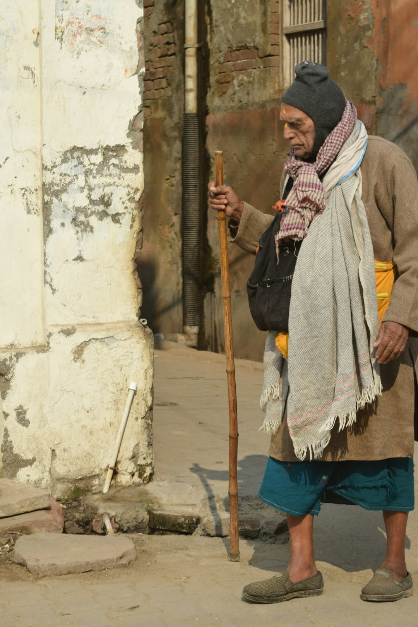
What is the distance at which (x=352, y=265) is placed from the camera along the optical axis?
19.0ft

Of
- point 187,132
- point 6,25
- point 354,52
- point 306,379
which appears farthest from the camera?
point 187,132

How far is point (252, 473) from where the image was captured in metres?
9.09

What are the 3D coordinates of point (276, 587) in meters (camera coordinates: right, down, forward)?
(0.24, 0.97, 5.95)

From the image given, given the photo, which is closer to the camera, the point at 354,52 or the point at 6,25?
the point at 6,25

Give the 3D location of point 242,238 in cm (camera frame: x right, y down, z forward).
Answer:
(13, -30, 668)

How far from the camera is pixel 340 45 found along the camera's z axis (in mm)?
15922

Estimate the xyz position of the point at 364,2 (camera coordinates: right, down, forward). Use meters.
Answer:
(1.42, -2.85, 15.37)

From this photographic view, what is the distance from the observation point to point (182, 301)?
65.8ft

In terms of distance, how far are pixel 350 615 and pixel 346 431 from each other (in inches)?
25.7

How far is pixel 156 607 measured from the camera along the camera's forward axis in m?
5.82

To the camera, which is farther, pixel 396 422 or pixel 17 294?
pixel 17 294

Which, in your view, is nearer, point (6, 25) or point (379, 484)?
point (379, 484)

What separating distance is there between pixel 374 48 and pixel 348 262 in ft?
32.0

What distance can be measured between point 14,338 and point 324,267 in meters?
2.51

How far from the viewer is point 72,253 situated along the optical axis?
8.09 meters

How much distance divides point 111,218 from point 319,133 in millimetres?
2477

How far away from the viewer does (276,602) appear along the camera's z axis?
5949mm

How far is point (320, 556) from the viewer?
700cm

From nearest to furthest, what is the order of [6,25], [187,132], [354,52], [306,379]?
[306,379] → [6,25] → [354,52] → [187,132]

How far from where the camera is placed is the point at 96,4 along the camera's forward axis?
8.05 metres

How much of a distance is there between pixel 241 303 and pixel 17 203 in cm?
1059

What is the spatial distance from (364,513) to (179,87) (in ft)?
41.2
